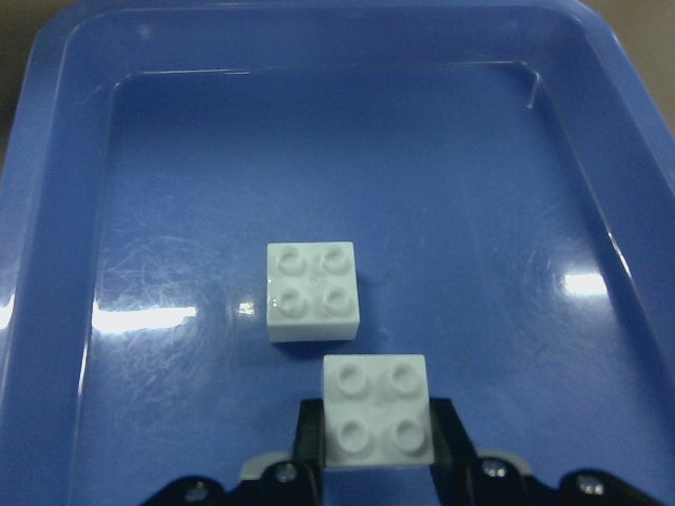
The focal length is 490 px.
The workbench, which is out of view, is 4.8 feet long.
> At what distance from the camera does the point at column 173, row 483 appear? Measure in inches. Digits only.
4.2
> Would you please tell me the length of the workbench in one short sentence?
The workbench is 4.8 feet long.
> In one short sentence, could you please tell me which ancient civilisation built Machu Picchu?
Machu Picchu was built by the Inca civilisation.
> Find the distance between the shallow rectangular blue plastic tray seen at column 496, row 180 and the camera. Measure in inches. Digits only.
8.9
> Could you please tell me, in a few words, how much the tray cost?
Can't tell from the photo.
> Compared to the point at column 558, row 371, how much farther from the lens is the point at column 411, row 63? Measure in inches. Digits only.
2.9
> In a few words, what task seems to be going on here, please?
Picking up or placing toy bricks.
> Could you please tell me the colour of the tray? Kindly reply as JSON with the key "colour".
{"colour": "blue"}
